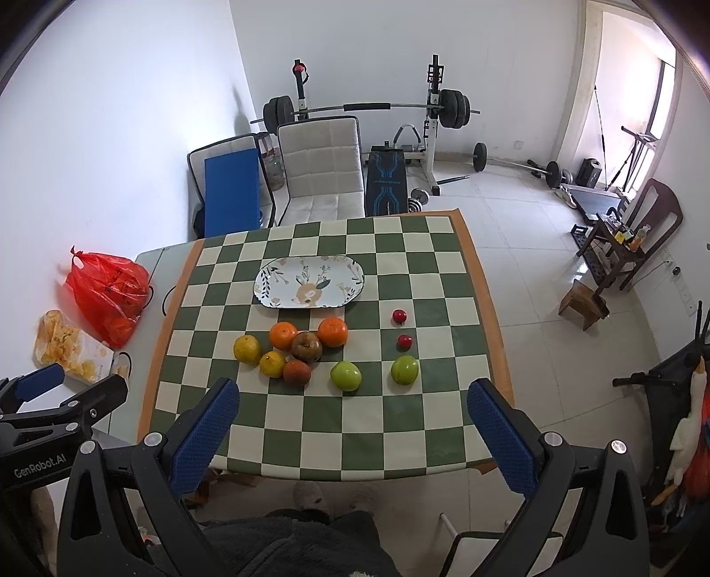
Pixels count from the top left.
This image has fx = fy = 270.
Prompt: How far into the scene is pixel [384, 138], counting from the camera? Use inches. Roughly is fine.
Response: Close to 83 inches.

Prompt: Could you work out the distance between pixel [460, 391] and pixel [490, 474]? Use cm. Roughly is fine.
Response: Just about 84 centimeters.

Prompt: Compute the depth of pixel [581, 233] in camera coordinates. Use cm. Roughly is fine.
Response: Estimated at 168 centimeters.

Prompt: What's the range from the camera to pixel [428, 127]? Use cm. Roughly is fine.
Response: The camera is 180 centimeters from pixel [428, 127].

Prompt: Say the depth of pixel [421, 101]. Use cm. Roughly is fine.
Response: Looks like 181 centimeters.

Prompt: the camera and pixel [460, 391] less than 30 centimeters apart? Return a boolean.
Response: false

